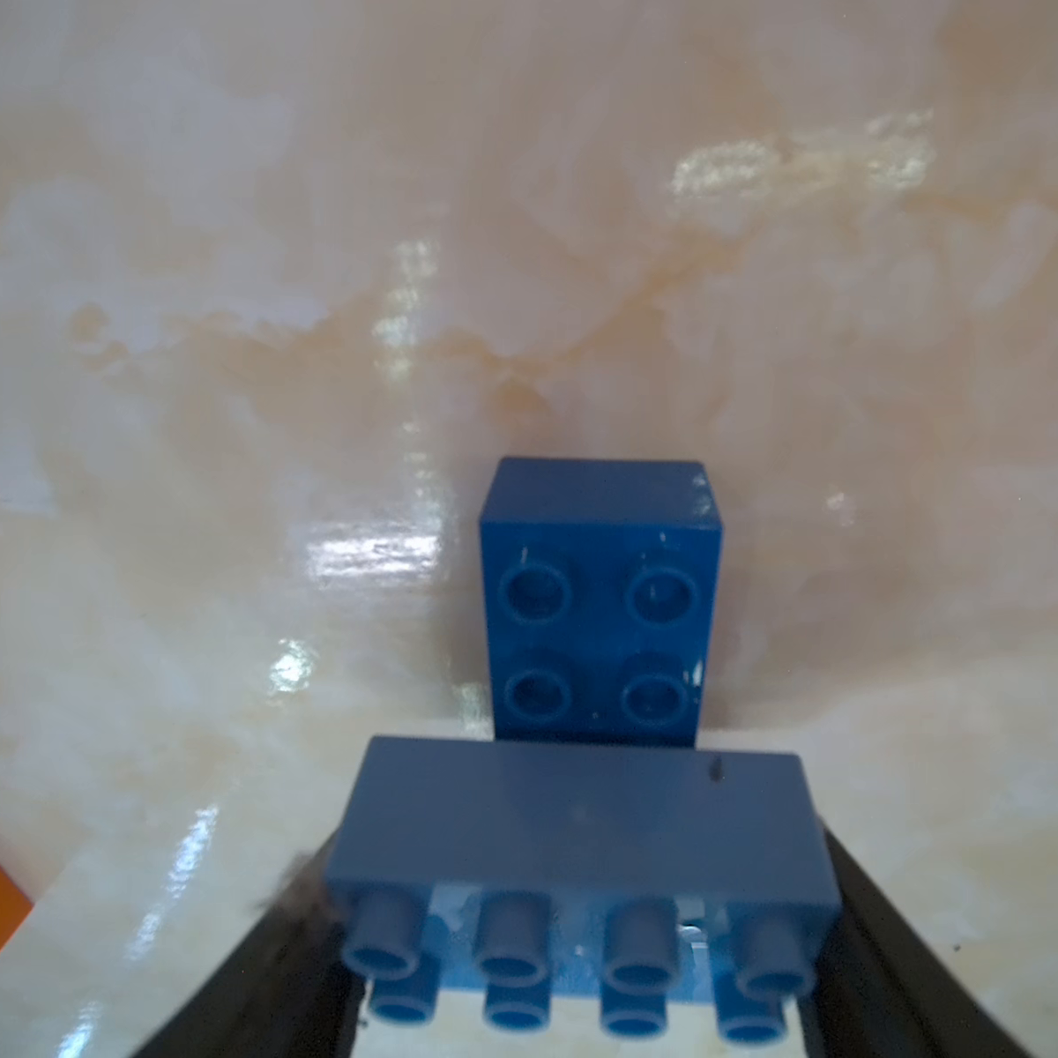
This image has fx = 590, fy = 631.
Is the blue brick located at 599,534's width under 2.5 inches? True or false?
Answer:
true
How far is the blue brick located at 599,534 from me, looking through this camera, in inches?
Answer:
2.8 inches
